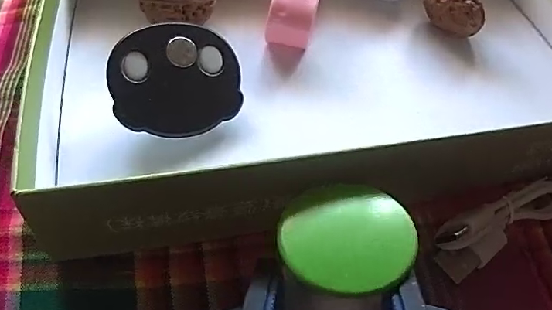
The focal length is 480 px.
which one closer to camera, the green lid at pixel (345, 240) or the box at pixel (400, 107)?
It looks like the green lid is nearer.
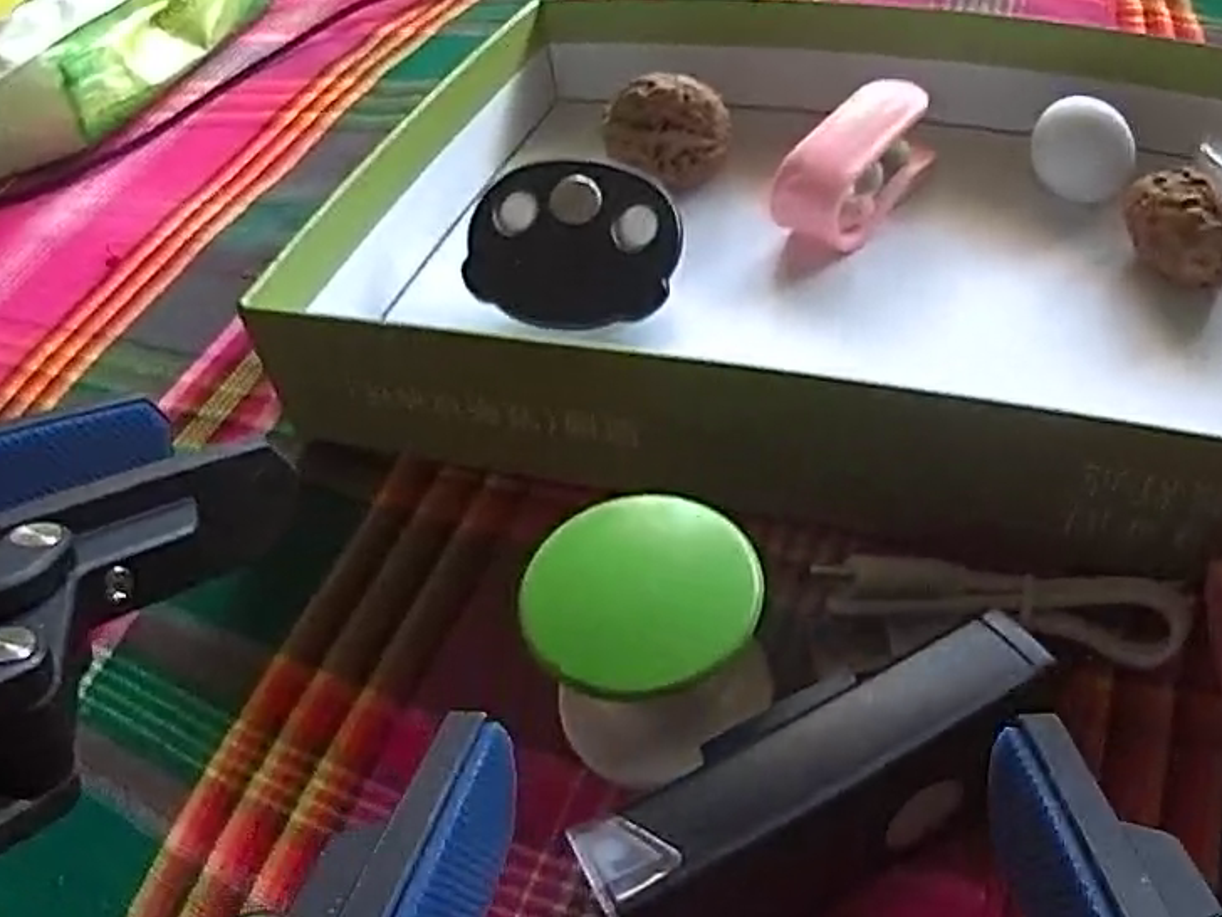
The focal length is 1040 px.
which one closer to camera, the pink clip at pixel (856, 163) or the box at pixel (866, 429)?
It looks like the box is nearer.
